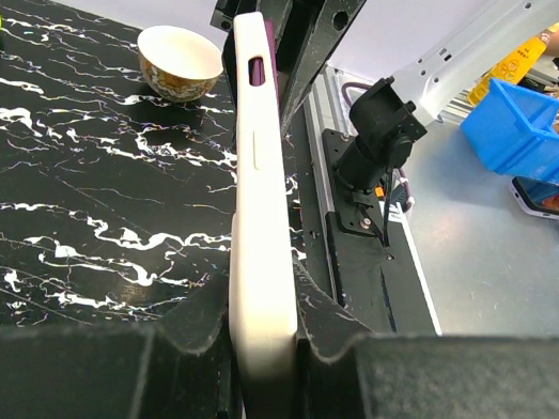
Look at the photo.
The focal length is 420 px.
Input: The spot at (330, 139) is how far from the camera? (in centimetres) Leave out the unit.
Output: 64.8
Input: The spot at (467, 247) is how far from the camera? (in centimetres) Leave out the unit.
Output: 63.1
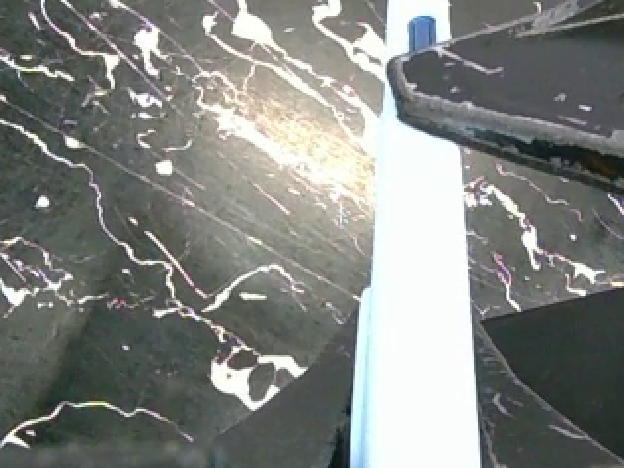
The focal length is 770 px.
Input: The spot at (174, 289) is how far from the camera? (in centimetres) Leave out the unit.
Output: 32.3
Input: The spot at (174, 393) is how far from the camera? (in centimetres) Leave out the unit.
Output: 31.4
